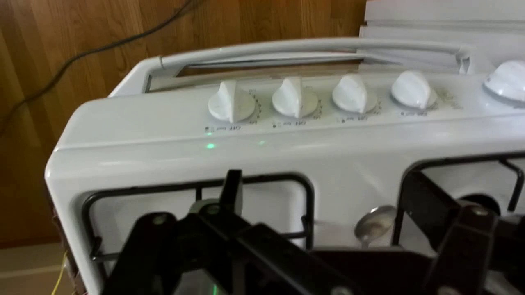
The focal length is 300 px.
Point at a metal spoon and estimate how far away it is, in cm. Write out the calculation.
Position in the image: (374, 223)
Edge pixels: (357, 238), (395, 207)
Apparent size = √((395 − 357)² + (238 − 207)²) = 49 px
Physical size ≈ 5.4 cm
Depth = focal length × physical size ÷ apparent size = 300 × 5.4 ÷ 49 = 33.1 cm
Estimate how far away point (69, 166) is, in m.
0.274
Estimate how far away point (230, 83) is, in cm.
31.6
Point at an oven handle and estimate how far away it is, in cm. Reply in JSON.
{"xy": [221, 56], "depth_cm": 41.6}
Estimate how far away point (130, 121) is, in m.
0.318
